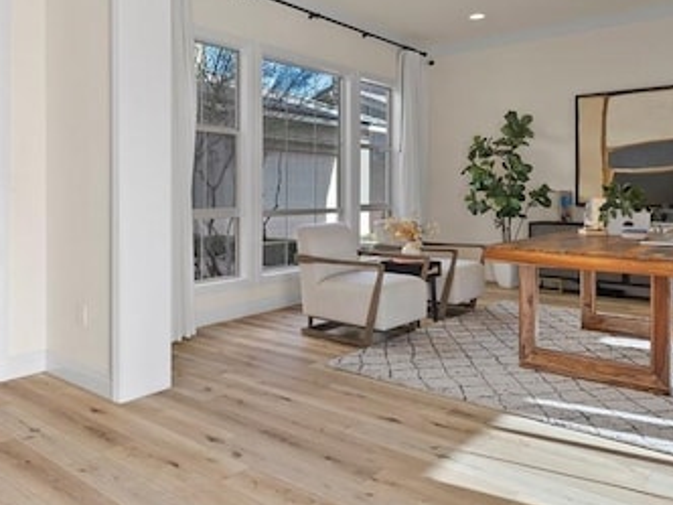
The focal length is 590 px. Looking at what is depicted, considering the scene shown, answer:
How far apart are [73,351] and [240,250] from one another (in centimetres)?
212

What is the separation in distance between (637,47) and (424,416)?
5.17m

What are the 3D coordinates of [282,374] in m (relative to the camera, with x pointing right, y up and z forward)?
(-0.33, -0.69, 3.50)

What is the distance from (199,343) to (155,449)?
1724 mm

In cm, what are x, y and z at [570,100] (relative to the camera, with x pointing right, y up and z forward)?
(245, 167, 685)

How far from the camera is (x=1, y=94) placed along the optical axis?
2.93m

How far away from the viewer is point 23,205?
311 centimetres

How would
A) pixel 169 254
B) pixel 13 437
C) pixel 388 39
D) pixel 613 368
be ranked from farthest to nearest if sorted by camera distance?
pixel 388 39 > pixel 613 368 > pixel 169 254 > pixel 13 437

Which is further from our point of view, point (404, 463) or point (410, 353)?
point (410, 353)

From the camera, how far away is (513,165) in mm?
6916

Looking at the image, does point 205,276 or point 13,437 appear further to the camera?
point 205,276

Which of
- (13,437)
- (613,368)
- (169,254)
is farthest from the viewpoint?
(613,368)

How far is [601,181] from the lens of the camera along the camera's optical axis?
6799mm

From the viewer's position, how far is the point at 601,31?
6.60 metres

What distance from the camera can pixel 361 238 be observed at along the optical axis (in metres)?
6.98

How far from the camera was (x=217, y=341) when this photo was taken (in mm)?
4193

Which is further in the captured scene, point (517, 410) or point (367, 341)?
point (367, 341)

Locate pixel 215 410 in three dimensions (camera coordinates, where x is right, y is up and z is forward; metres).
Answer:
(-0.59, -0.75, 2.88)

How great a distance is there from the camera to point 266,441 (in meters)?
2.57

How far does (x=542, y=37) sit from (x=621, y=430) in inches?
201

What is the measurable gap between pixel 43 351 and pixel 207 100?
2419mm

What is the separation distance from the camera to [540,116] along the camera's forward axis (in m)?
7.04

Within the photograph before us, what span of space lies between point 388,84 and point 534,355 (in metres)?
3.96
